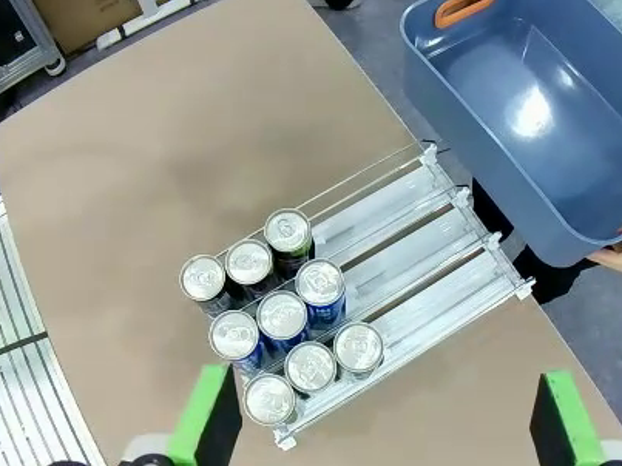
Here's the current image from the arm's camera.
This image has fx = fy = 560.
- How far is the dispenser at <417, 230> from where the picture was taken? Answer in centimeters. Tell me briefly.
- Close to 73.8 centimeters.
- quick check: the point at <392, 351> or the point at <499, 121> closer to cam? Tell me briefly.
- The point at <499, 121>.
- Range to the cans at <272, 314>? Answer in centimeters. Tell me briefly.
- Roughly 56.7 centimeters from the viewpoint.
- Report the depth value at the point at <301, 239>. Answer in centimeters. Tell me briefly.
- Maybe 61.3 centimeters.
